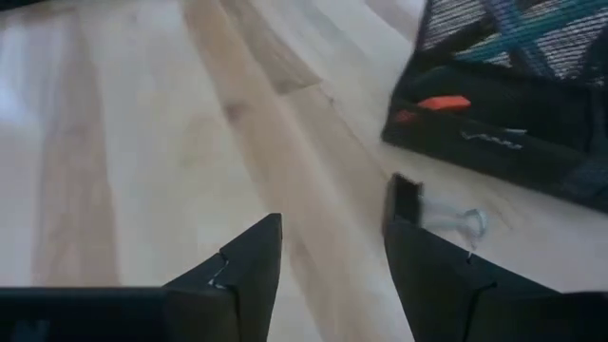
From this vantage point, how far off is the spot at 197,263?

16.9 cm.

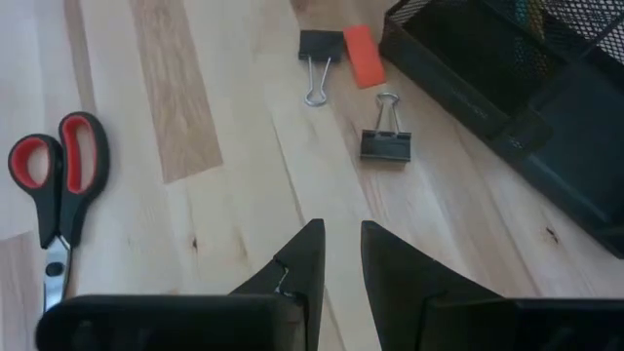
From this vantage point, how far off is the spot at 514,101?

21.5 cm.

